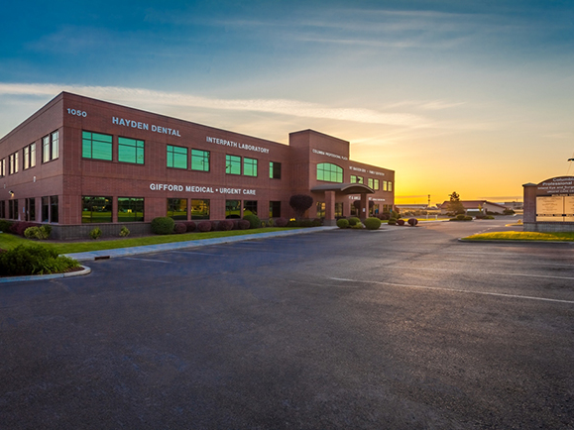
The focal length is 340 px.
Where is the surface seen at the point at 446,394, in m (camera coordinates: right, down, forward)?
(1.73, 1.95, 3.59)

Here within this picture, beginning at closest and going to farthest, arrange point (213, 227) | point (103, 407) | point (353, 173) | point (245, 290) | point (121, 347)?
point (103, 407), point (121, 347), point (245, 290), point (213, 227), point (353, 173)

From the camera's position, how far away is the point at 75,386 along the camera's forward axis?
4.00 meters

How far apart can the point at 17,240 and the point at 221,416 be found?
2580cm

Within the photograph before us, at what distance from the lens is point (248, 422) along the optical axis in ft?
10.5

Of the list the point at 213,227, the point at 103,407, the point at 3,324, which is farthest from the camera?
the point at 213,227

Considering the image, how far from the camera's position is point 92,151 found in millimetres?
24360

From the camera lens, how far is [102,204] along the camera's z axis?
24862 millimetres

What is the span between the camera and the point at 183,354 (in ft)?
15.8

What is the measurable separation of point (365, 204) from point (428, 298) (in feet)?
127

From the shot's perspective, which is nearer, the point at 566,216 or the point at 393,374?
the point at 393,374

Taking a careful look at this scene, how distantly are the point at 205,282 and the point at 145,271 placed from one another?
323 cm

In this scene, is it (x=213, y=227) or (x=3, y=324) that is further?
(x=213, y=227)

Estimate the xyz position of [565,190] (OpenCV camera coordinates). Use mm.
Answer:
(19583, -1707, 23025)

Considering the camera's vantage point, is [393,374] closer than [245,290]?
Yes

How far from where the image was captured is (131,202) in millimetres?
26271

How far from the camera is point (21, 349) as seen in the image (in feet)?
16.8

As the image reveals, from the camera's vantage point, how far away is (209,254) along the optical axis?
1646cm

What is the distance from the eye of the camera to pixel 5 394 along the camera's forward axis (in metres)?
3.87

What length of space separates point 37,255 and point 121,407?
33.0ft

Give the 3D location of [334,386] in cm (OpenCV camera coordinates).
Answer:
(54, 195, 381)

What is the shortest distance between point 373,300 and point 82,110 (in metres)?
24.6

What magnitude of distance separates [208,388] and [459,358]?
328 centimetres
